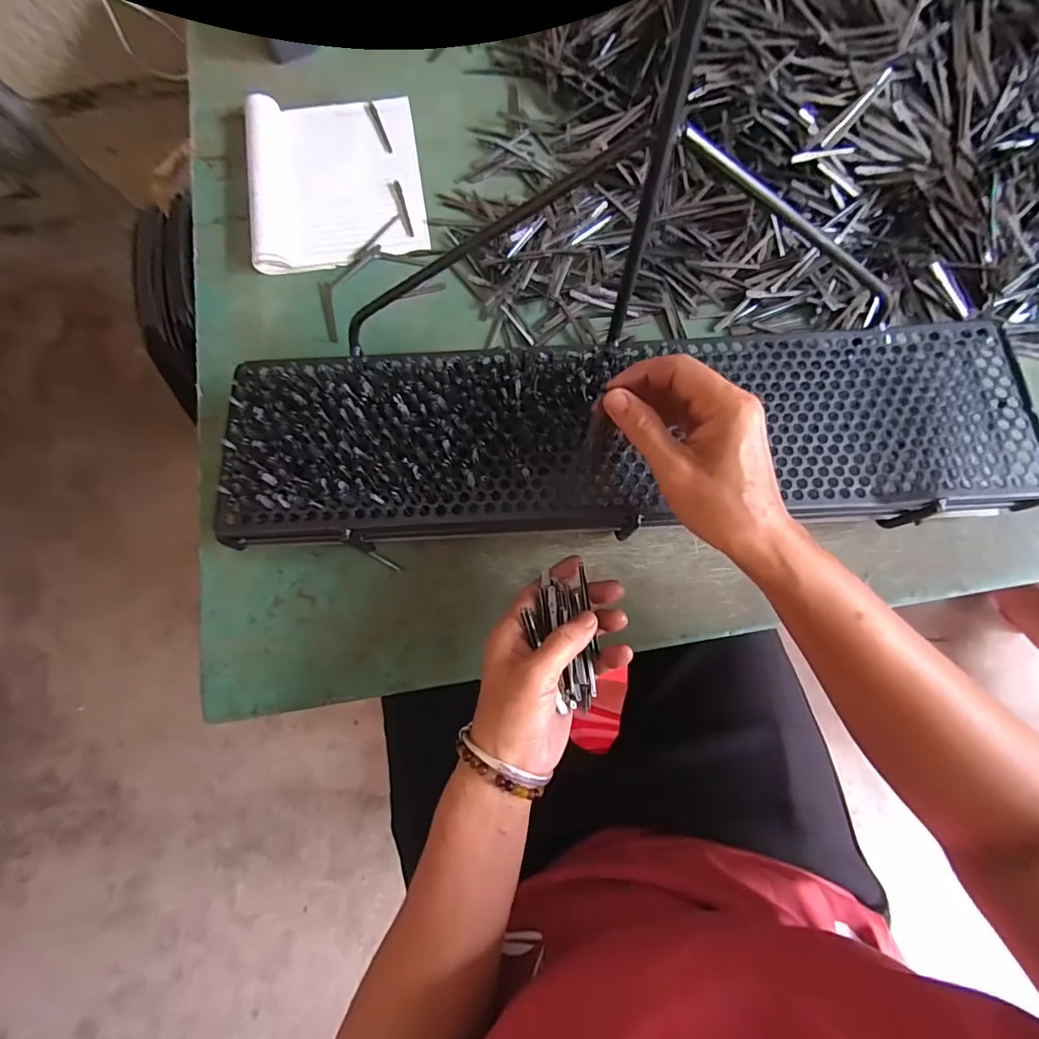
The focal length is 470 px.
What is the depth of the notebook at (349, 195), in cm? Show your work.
Edges: (248, 184), (421, 184)
True size ≈ 17.7 cm
Size in the image = 421 - 248 = 173 px
Depth = focal length * true size / size in the image = 470 * 17.7 / 173 = 48.1 cm
